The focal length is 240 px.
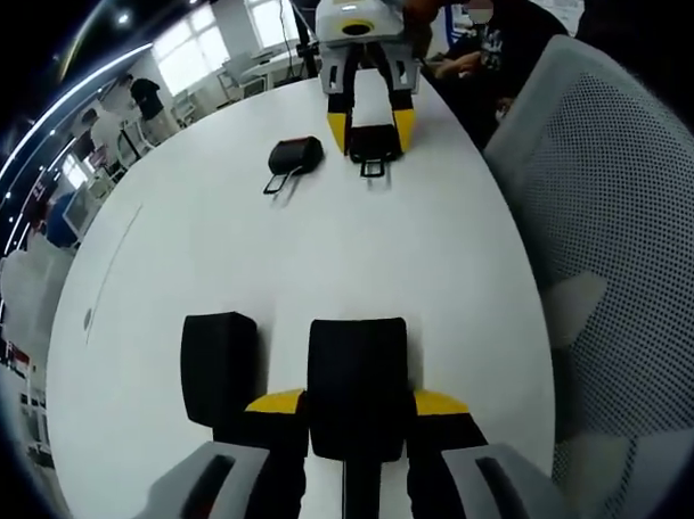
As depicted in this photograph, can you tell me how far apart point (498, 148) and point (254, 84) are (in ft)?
6.99

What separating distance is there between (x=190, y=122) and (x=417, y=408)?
4364mm

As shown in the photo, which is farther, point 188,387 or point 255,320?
point 255,320

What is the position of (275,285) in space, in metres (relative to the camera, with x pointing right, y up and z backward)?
(-0.053, -0.019, -0.172)

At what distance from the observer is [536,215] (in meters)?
0.17

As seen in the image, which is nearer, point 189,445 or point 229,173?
point 189,445

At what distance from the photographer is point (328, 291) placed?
16.2 centimetres

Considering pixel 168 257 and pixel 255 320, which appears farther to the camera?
pixel 168 257

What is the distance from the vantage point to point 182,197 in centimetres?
27.7

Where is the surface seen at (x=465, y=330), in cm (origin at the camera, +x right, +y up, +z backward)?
(7.3, -4.3, -13.1)

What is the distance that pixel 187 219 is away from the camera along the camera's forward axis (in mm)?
244

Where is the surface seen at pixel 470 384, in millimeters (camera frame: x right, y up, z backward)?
(72, -72, -114)

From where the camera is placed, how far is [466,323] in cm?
13.3

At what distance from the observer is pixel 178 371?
0.15 meters

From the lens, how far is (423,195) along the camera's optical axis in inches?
7.63

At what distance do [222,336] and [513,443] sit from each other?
18.8 centimetres

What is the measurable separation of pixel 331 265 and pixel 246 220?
10.5cm

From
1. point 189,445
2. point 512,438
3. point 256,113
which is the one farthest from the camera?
point 256,113

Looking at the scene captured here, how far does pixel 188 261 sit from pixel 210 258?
0.105ft

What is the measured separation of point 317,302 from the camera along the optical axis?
0.16 m

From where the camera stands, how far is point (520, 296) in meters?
0.13

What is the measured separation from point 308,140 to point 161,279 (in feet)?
0.71

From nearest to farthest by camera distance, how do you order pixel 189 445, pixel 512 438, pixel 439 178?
pixel 512 438
pixel 189 445
pixel 439 178
